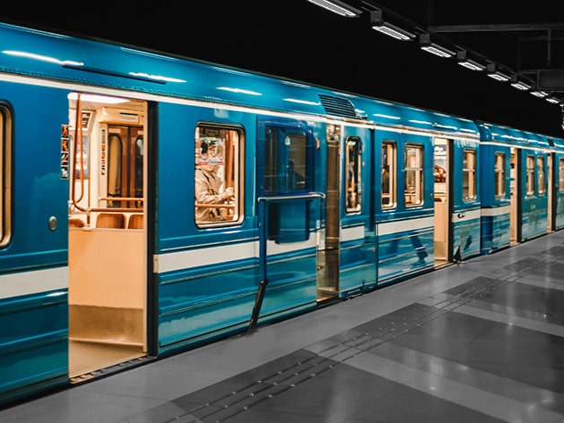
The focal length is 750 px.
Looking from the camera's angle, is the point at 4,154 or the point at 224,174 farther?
the point at 224,174

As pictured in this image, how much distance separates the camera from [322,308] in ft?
29.8

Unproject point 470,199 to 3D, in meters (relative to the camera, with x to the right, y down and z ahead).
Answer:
(3.54, -0.22, 14.12)

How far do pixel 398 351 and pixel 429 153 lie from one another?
555cm

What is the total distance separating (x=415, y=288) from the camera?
10757 millimetres

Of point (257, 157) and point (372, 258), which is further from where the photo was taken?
point (372, 258)

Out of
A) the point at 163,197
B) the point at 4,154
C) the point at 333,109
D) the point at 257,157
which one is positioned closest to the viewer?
the point at 4,154

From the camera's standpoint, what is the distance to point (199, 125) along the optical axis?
6.72 m

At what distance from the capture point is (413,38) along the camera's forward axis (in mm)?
11631

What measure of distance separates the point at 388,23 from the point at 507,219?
24.9 ft

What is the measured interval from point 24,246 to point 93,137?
2791mm

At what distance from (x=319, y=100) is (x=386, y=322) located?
268cm

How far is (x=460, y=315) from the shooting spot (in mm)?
8873

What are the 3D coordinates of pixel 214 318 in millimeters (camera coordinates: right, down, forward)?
(-629, 994, 6984)

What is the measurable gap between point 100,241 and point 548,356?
4.25 meters

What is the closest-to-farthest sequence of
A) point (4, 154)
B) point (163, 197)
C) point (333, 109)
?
point (4, 154), point (163, 197), point (333, 109)

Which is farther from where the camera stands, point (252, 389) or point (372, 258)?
point (372, 258)

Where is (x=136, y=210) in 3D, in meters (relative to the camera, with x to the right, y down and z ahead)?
(-1.47, -0.01, 7.60)

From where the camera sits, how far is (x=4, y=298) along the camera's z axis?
492 centimetres

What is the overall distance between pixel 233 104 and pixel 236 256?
1452mm

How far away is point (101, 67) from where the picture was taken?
5729mm

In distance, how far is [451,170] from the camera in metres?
13.1

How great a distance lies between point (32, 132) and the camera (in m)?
5.13
